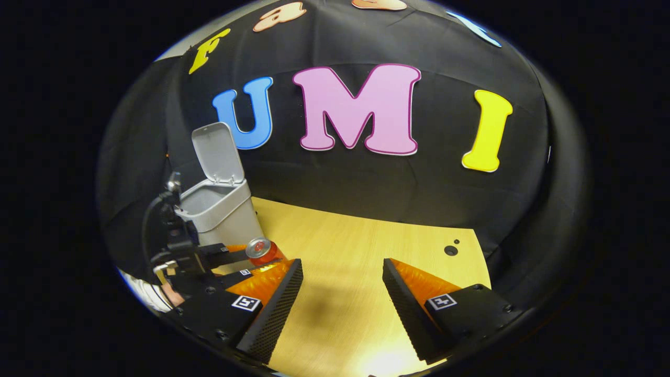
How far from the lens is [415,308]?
0.209 ft

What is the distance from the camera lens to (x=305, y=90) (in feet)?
1.29

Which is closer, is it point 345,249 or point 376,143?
point 376,143

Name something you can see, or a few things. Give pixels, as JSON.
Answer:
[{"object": "striped sleeve", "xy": [146, 293]}]

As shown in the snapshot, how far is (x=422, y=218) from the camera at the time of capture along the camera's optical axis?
1.897ft

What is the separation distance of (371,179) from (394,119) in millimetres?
230

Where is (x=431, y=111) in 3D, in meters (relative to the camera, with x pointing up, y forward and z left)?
(0.237, 0.331, -0.245)

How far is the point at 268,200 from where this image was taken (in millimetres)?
805

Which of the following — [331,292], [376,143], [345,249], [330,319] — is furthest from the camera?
[345,249]

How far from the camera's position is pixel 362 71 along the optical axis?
0.32 meters

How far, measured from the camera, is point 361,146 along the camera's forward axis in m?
0.47

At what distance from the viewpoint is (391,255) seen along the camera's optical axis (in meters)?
0.49

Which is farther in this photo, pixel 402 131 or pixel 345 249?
pixel 345 249

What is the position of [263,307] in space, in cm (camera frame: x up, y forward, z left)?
(-7.2, 6.5, 4.0)

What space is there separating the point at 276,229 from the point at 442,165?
0.64m

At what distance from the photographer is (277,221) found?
2.189ft

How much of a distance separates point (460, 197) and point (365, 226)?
1.248 feet

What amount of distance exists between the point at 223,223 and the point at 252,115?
44.1 centimetres
